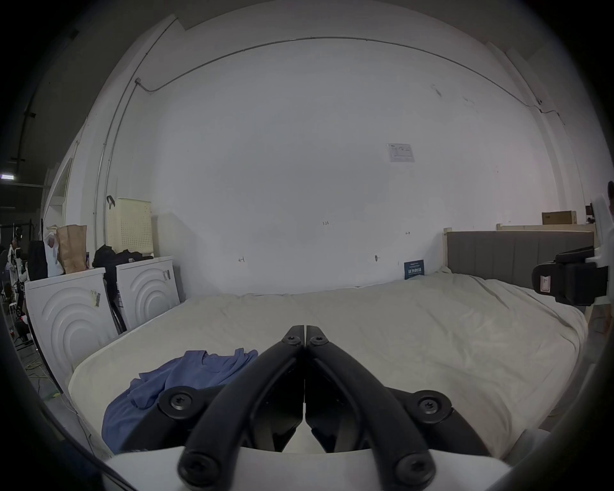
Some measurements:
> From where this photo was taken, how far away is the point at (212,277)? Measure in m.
1.31 meters
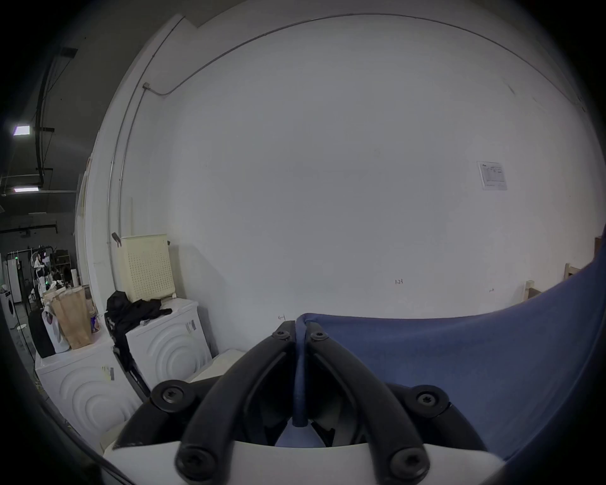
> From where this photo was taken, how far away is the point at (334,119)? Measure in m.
0.80 meters
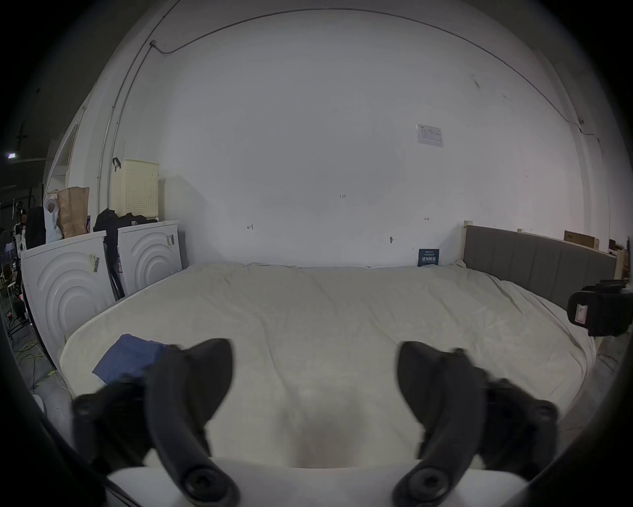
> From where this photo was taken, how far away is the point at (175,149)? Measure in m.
1.16 meters
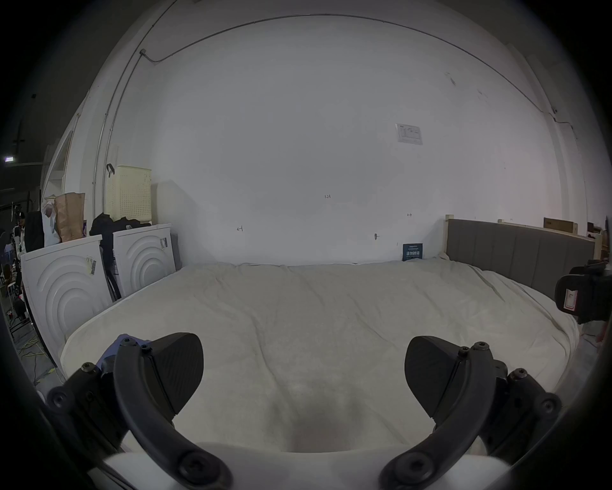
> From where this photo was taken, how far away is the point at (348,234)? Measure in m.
1.23 meters
